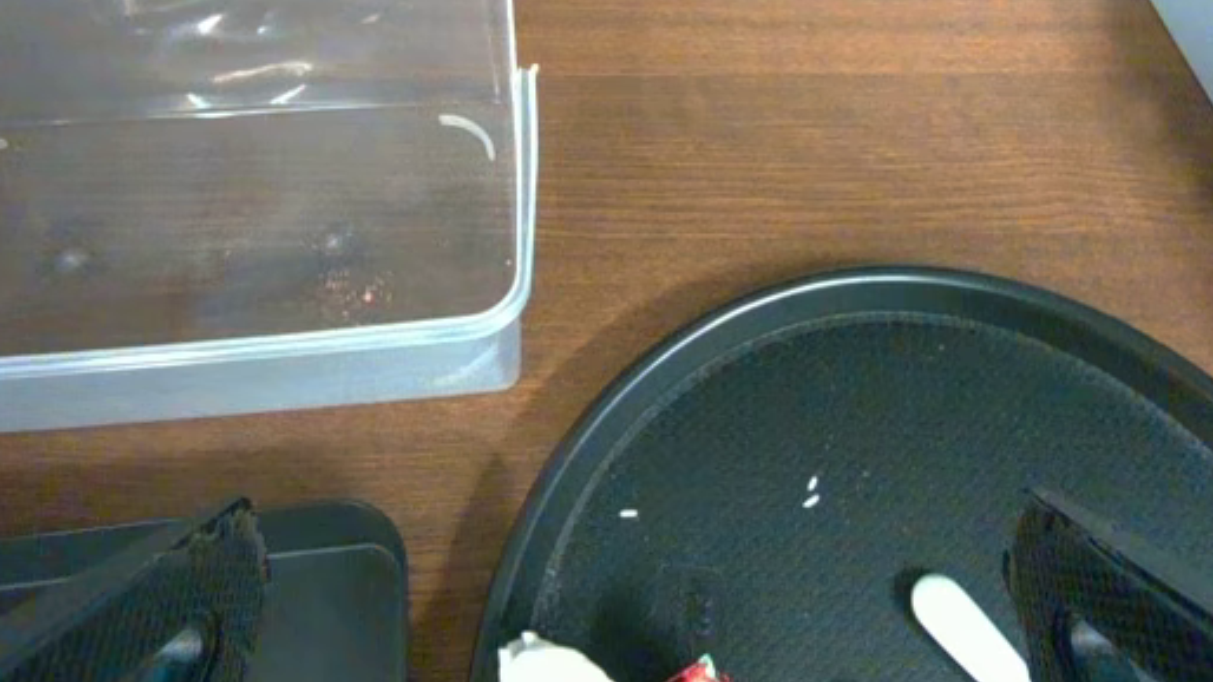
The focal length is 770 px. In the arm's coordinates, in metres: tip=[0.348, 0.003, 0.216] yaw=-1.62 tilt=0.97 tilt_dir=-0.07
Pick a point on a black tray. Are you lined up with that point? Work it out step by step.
Black tray: pixel (940, 390)
Where the gripper would land if it went straight down: (615, 643)
Offset right in the image ≈ 0.143 m
Offset up in the image ≈ 0.104 m
Image right, in the arm's axes = (cos(yaw), sin(yaw)) = (cos(-1.62), sin(-1.62)) = (-0.049, -0.999)
Image up, in the arm's axes = (-sin(yaw), cos(yaw)) = (0.999, -0.049)
Move = offset right * image right + offset up * image up = 0.143 * (-0.049, -0.999) + 0.104 * (0.999, -0.049) = (0.097, -0.148) m
Target = tip + move = (0.348, 0.003) + (0.097, -0.148) = (0.445, -0.145) m
Distance to move = sqrt(0.097^2 + (-0.148)^2) = 0.177 m
Lined up (within 0.02 m)? 0.177 >= 0.02, so no
